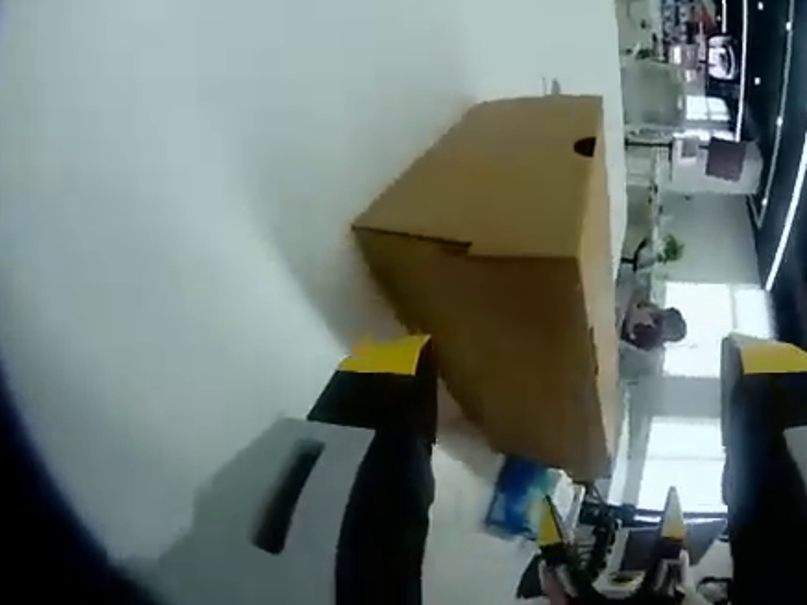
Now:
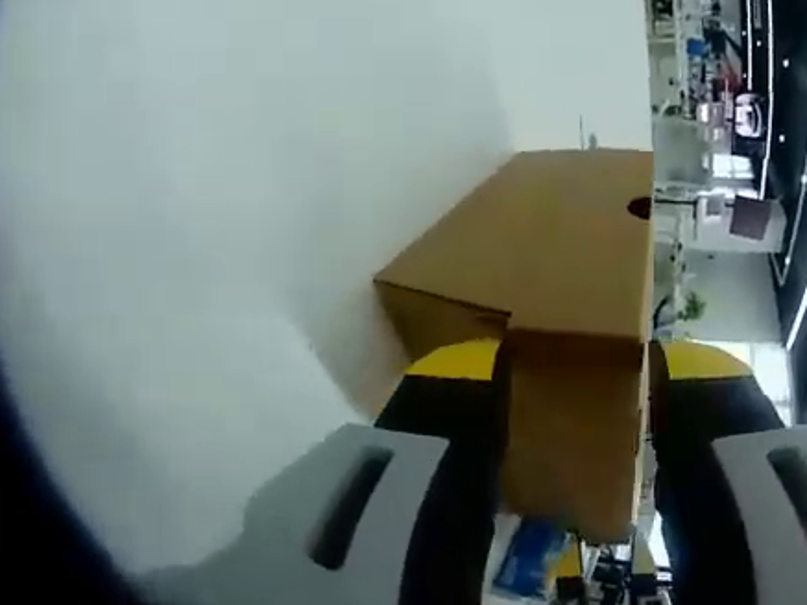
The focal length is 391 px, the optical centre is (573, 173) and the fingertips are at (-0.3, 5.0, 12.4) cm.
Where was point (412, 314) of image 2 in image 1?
[383, 253]
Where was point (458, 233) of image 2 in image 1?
[423, 176]
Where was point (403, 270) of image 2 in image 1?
[377, 215]
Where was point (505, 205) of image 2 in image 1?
[466, 151]
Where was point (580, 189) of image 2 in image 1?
[533, 133]
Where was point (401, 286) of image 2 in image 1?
[376, 230]
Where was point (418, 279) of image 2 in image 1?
[390, 222]
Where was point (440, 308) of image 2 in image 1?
[405, 242]
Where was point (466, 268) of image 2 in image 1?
[426, 204]
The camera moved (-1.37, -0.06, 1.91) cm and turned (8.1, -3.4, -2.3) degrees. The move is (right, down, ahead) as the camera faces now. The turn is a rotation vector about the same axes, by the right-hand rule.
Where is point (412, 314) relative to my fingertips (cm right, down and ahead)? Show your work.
Match in image 1: (383, 253)
Lens distortion: too large to triangulate
Depth by eye: about 14.2 cm
Right of the camera: about -6.5 cm
Down from the camera: about 5.8 cm
Offset = (right, down, depth) - fingertips = (-6.5, 5.8, 14.2) - (-0.3, 5.0, 12.4) = (-6.2, 0.8, 1.8) cm
Between the fingers? no
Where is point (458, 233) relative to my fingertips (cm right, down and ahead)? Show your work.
Match in image 1: (423, 176)
Lens distortion: too large to triangulate
Depth by eye: about 17.3 cm
Right of the camera: about -5.3 cm
Down from the camera: about 2.8 cm
Offset = (right, down, depth) - fingertips = (-5.3, 2.8, 17.3) - (-0.3, 5.0, 12.4) = (-5.0, -2.2, 4.9) cm
Between the fingers? no
